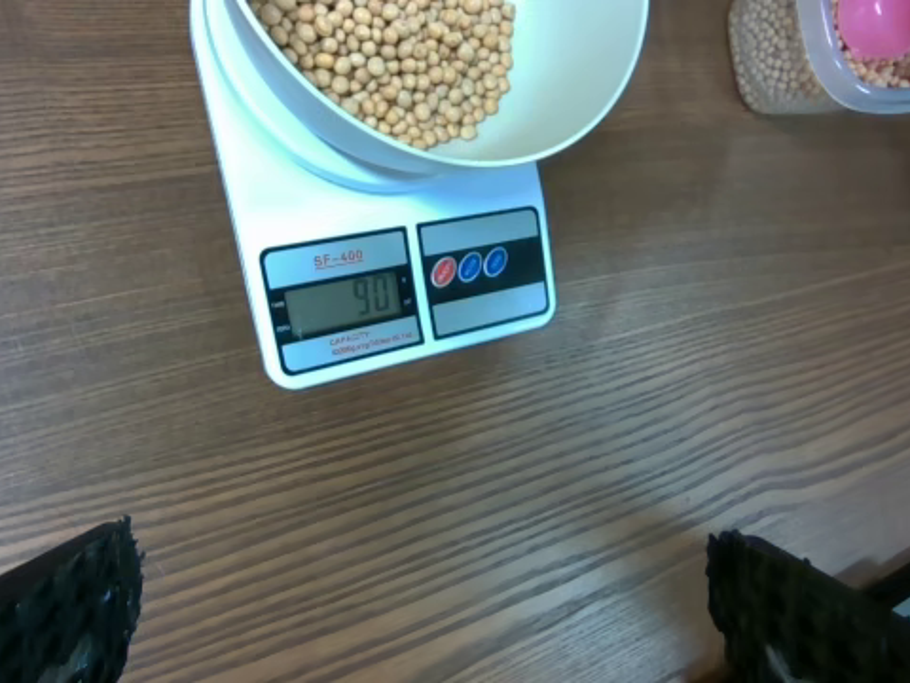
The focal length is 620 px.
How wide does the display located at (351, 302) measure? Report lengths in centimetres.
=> 2.0
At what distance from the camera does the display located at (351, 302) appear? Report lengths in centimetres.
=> 27.5
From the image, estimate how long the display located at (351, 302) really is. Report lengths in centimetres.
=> 5.1
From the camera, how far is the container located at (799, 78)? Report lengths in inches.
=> 14.0
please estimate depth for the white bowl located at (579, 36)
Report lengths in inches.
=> 10.2
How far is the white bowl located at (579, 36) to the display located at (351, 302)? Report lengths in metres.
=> 0.150
